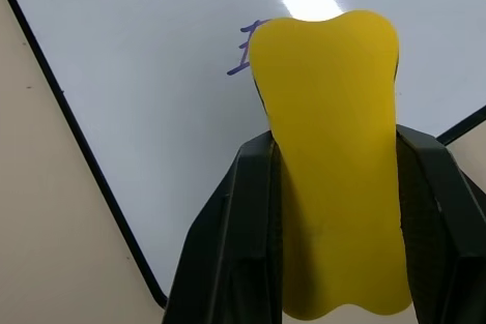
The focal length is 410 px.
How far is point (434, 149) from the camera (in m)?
0.082
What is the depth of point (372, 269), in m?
0.087
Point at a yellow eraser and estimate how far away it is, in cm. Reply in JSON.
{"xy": [323, 74], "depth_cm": 8.8}
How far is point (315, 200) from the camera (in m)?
0.088
